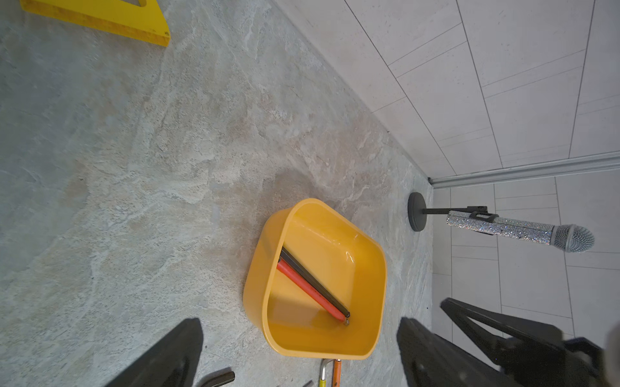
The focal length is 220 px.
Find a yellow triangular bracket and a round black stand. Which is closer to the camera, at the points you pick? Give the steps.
Yellow triangular bracket: pixel (115, 16), depth ≈ 18.2 cm
Round black stand: pixel (416, 204), depth ≈ 63.3 cm
Depths: 18.2 < 63.3
Answer: yellow triangular bracket
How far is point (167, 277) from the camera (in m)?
0.206
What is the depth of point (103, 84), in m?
0.184
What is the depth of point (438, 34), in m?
0.350
